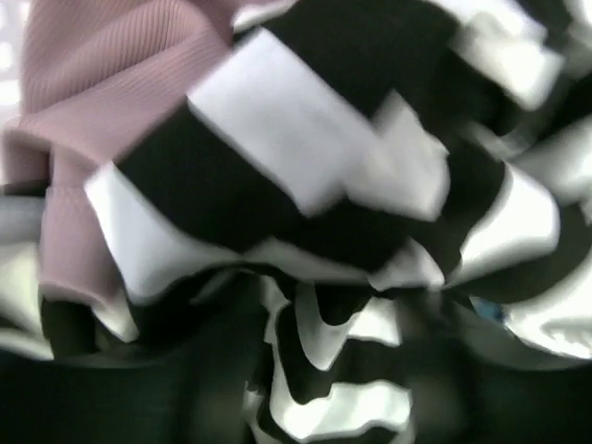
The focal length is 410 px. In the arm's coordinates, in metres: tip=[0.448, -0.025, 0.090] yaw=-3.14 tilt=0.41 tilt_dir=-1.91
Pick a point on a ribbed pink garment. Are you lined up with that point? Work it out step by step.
Ribbed pink garment: at (116, 56)
Where the gripper would land: (330, 269)
Offset right in the image ≈ -0.064 m
Offset up in the image ≈ 0.072 m
Image right, in the arm's axes = (cos(yaw), sin(yaw)) = (cos(-3.14), sin(-3.14)) = (-1.000, -0.002)
Image up, in the arm's axes = (-sin(yaw), cos(yaw)) = (0.002, -1.000)
Move = offset right × image right + offset up × image up = -0.064 × (-1.000, -0.002) + 0.072 × (0.002, -1.000) = (0.064, -0.072) m
Goal = tip + move = (0.448, -0.025) + (0.064, -0.072) = (0.512, -0.097) m
Distance to move = √(0.064² + (-0.072)²) = 0.096 m
Lined up (within 0.02 m)? 0.096 ≥ 0.02, so no
